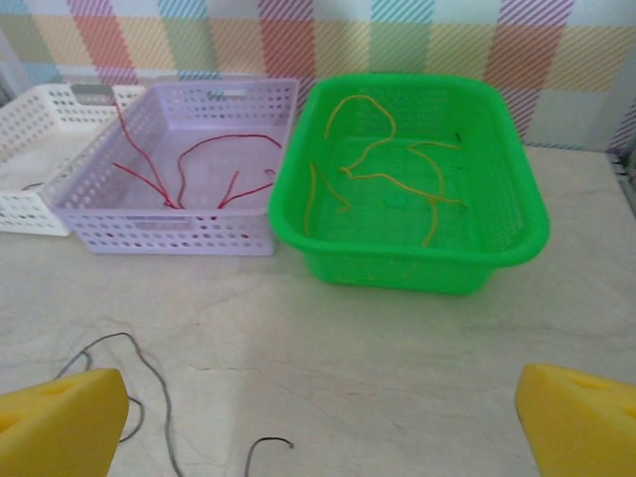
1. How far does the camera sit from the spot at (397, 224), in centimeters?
49 centimeters or so.
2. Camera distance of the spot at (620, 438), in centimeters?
The spot at (620, 438) sits about 6 centimeters away.
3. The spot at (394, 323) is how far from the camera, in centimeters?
Roughly 40 centimeters from the viewpoint.
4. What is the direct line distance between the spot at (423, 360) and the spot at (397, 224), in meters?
0.18 meters or so.
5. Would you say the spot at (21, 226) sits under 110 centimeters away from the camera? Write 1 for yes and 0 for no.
1
